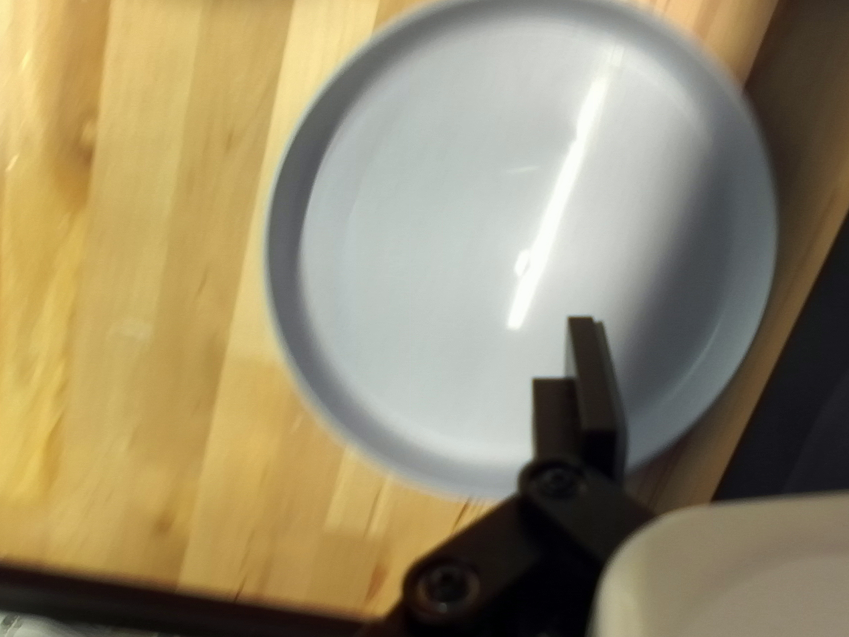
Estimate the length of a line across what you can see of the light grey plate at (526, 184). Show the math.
Actual size ≈ 24.3 cm
Opposite edges: (267, 248), (775, 248)
Size in pixels = 775 - 267 = 508 px
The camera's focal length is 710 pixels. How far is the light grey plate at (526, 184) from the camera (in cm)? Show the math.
Depth = focal length · actual size / size in pixels = 710 · 24.3 / 508 = 34.0 cm
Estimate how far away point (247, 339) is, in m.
0.35
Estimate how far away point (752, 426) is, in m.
0.41
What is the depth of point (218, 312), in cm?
34.6
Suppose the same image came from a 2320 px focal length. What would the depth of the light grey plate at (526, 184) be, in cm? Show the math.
Depth = focal length · actual size / size in pixels = 2320 · 24.3 / 508 = 111.0 cm
